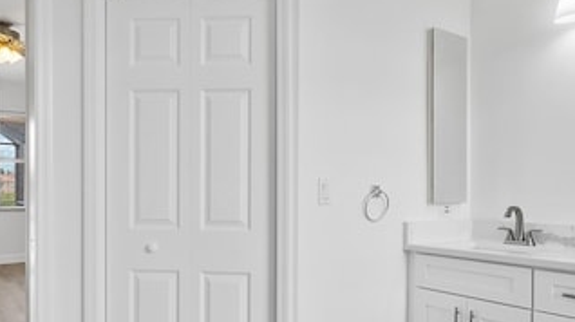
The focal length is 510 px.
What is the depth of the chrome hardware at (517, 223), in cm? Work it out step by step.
Edges: (517, 205), (517, 245)
Actual size ≈ 20.2 cm
Size in pixels = 245 - 205 = 40 px
Depth = focal length * actual size / size in pixels = 510 * 20.2 / 40 = 257.6 cm
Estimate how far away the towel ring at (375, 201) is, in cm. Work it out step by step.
Edges: (375, 184), (375, 222)
Actual size ≈ 18.1 cm
Size in pixels = 222 - 184 = 38 px
Depth = focal length * actual size / size in pixels = 510 * 18.1 / 38 = 242.9 cm
